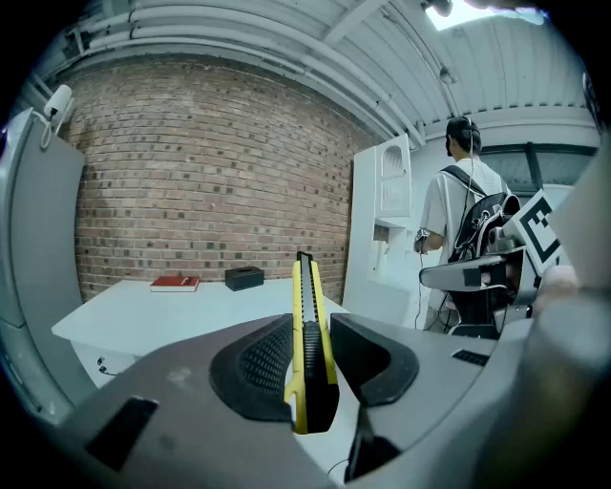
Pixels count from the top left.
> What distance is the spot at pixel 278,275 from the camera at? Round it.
approximately 40 inches
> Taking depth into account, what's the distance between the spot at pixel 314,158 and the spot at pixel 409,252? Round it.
approximately 56 inches
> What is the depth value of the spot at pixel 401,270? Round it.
approximately 53 inches
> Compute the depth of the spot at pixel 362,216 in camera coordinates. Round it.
approximately 46 inches
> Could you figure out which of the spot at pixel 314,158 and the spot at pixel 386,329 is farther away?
the spot at pixel 314,158
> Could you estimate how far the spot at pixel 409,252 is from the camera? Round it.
approximately 57 inches
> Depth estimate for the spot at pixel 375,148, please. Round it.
approximately 42 inches
